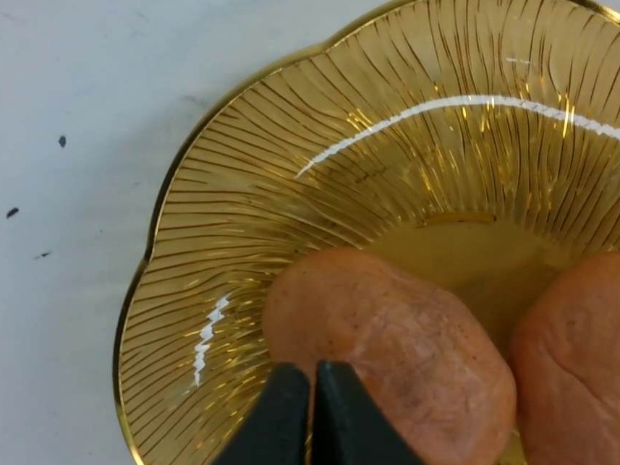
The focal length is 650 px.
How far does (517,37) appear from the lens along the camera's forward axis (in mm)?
207

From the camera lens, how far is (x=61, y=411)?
270 millimetres

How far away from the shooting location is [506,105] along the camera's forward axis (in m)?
0.227

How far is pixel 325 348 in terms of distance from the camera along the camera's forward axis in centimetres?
19.6

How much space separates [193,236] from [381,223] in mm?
71

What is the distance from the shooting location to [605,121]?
0.735 ft

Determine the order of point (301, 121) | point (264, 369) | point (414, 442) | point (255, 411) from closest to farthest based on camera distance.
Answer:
point (255, 411), point (414, 442), point (301, 121), point (264, 369)

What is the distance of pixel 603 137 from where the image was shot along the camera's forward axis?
0.228 metres

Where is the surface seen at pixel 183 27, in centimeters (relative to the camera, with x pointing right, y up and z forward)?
(-4.8, 7.7, 24.8)

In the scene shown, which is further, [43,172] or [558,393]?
[43,172]

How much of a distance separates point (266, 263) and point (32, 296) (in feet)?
0.328

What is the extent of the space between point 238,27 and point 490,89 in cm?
9.5

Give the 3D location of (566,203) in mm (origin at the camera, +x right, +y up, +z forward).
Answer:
(93, 10, 242)

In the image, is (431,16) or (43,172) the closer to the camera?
(431,16)

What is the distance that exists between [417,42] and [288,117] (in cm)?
4.8

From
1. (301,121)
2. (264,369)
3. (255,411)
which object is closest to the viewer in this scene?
(255,411)

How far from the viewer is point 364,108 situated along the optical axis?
8.93 inches

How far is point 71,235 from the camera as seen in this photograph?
0.261m

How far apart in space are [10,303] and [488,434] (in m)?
0.193

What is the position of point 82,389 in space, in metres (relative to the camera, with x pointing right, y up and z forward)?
(-0.094, -0.065, 0.269)

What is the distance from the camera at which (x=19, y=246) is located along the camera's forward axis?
26.3 centimetres

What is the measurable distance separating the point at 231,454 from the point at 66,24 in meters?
0.217

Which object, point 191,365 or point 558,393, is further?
point 191,365
